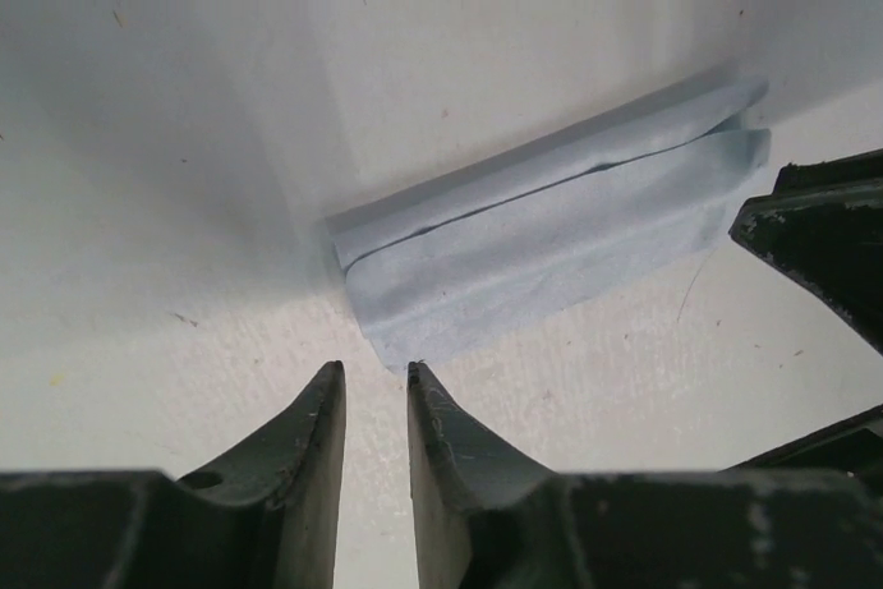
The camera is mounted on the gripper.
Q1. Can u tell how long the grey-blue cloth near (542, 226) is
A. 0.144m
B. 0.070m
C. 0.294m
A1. A

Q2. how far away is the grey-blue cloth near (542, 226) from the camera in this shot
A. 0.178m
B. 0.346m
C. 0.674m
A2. A

